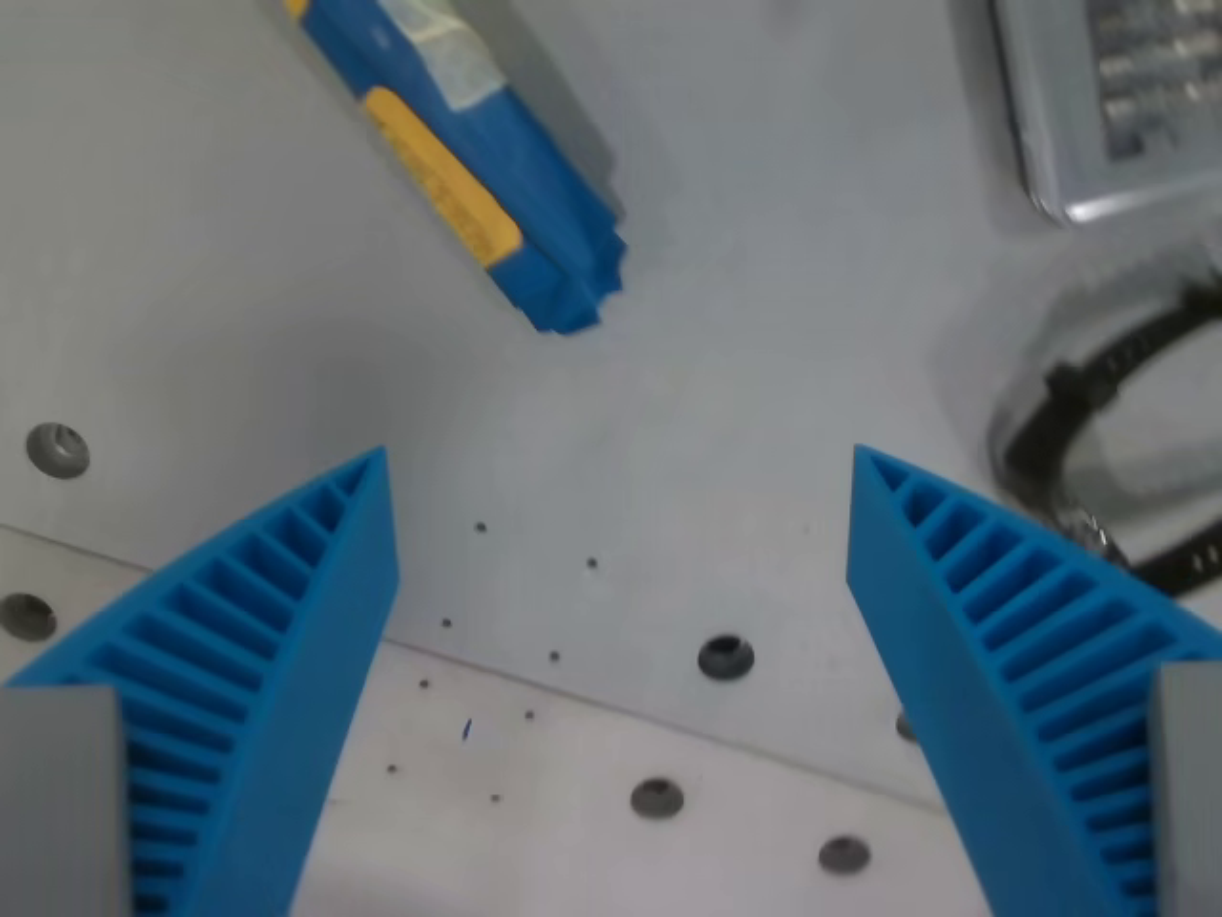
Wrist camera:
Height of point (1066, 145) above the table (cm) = 2
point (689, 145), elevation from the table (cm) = 0
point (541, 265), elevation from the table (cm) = 3
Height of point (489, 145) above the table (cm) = 3
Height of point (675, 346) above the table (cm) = 0
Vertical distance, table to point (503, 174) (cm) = 3
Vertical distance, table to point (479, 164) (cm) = 3
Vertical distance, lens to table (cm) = 31
